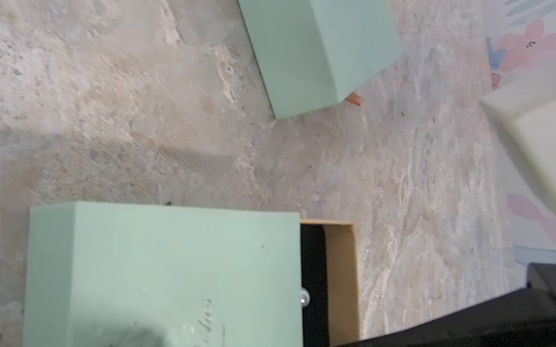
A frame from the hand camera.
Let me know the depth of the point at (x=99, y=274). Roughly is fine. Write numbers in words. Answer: eight centimetres
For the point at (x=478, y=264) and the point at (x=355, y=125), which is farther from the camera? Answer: the point at (x=478, y=264)
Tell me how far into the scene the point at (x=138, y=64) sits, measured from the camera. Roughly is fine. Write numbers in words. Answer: thirteen centimetres
